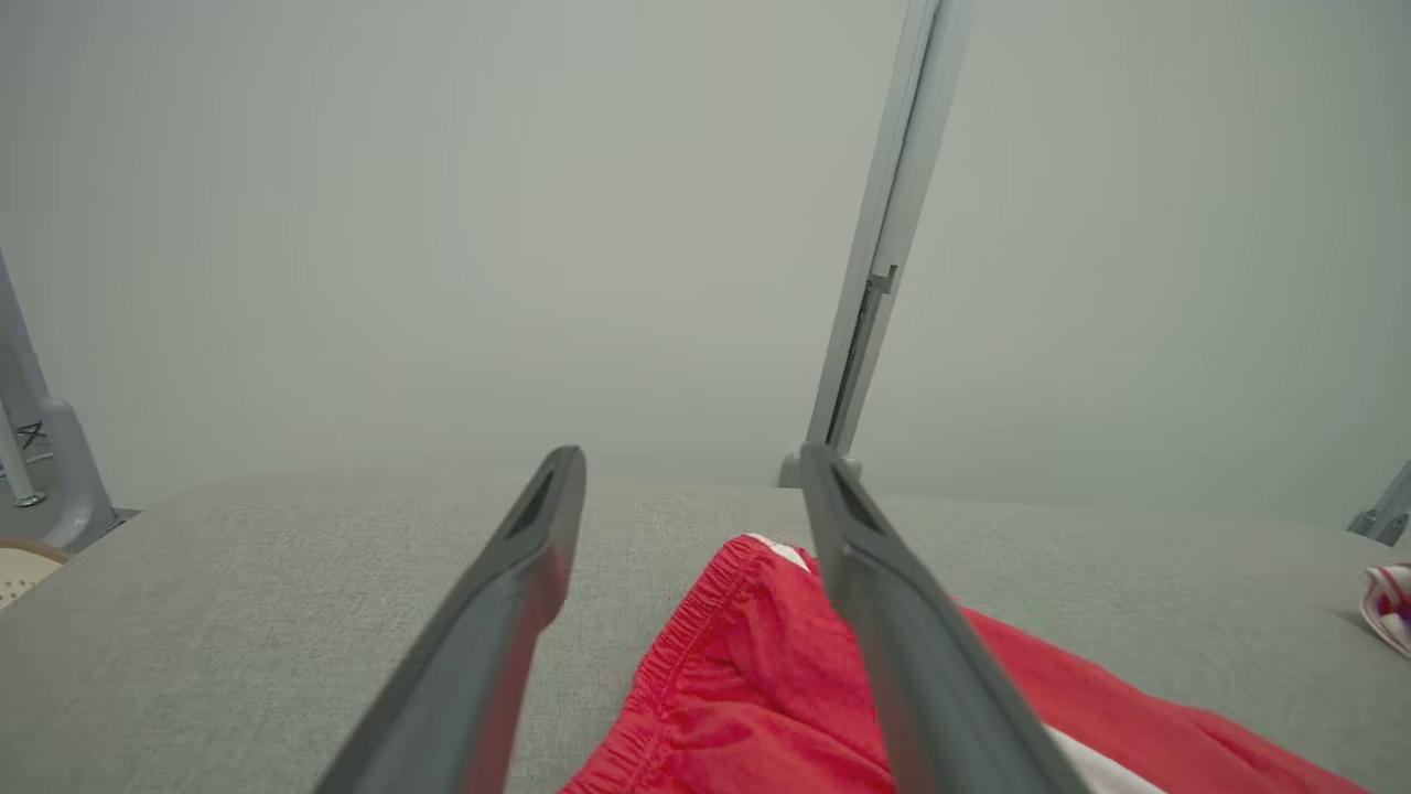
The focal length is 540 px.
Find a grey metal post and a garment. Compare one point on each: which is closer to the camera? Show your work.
Grey metal post: at (933, 89), depth ≈ 57.0 cm
Garment: at (746, 718), depth ≈ 21.9 cm
Comparison: 21.9 < 57.0
Closer: garment
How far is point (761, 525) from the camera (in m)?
0.367
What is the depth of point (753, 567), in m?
0.270
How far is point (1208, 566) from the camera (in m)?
0.385
